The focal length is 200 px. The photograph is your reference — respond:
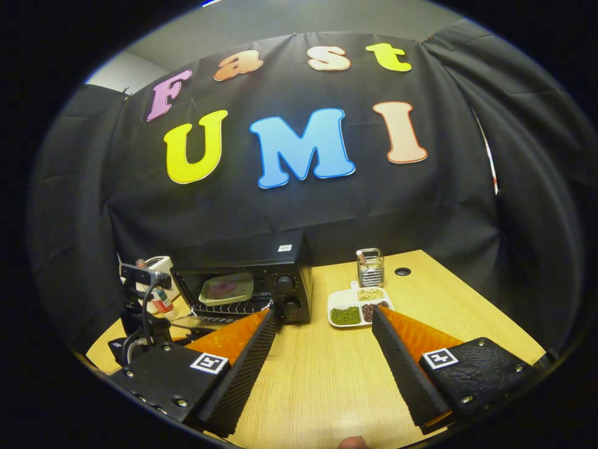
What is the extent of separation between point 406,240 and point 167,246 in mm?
1022

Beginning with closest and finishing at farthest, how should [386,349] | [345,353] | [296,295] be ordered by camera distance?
1. [386,349]
2. [345,353]
3. [296,295]

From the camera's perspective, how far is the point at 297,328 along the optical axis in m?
0.414

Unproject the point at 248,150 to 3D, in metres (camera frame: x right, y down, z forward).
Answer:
(-0.191, -0.308, 0.677)

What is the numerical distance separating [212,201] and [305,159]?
0.397 meters

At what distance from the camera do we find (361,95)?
0.595 m

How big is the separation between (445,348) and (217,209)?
79.1cm

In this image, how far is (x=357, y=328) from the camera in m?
0.371

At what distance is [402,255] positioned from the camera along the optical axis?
0.686 metres

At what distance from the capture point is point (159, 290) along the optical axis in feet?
1.520

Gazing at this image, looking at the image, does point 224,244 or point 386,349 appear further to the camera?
point 224,244

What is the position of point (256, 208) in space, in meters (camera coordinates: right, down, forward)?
(-0.158, -0.066, 0.721)

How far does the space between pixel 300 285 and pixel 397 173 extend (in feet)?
1.847

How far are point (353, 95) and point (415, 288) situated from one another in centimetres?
79.9

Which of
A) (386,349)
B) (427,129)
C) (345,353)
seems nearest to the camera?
(386,349)

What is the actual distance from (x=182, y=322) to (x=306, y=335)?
0.377 meters

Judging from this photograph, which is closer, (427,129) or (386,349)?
(386,349)

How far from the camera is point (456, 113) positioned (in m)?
0.530

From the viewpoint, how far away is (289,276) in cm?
39.3

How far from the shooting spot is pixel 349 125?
2.052ft

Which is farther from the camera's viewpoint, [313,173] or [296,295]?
[313,173]

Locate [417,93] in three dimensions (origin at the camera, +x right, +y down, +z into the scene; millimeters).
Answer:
(480, -648, 561)

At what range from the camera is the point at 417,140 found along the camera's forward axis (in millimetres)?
607
